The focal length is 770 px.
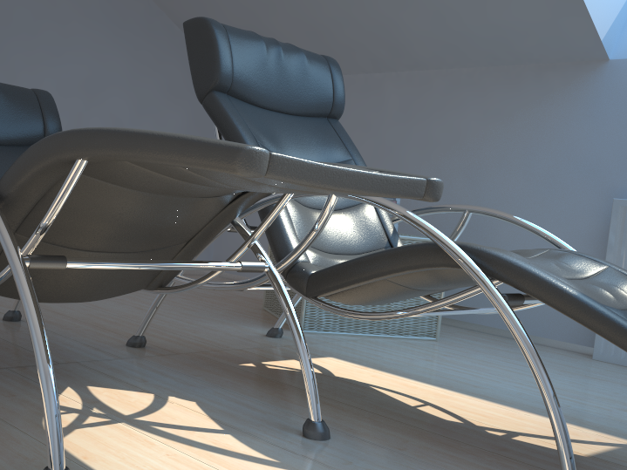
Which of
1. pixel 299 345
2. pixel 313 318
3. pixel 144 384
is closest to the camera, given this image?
pixel 299 345

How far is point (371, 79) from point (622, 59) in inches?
62.2

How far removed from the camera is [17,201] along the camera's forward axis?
1730mm

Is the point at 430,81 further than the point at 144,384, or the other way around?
the point at 430,81

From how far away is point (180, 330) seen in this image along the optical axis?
338 centimetres

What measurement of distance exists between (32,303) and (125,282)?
70 cm

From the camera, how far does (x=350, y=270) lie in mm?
2292

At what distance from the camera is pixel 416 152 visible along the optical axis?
188 inches

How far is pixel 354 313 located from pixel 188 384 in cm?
58

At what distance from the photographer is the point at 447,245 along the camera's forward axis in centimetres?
203

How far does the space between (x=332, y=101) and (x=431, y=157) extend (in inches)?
64.4

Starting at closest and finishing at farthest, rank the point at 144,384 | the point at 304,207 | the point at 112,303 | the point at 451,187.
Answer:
the point at 144,384, the point at 304,207, the point at 112,303, the point at 451,187

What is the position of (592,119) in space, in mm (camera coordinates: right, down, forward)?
(1430, -590, 4080)

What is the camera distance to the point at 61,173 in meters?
1.67

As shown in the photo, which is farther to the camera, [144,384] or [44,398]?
[144,384]

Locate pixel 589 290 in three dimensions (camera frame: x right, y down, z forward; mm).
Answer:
(718, 147, 2063)

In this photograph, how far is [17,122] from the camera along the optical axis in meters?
2.80

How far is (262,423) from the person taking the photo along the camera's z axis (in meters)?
2.10

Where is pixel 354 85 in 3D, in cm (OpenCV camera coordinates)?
(27, -99, 514)

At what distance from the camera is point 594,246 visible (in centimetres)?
404

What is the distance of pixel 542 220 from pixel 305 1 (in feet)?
6.16

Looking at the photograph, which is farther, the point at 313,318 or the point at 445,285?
the point at 313,318

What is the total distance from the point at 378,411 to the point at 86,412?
0.89 meters
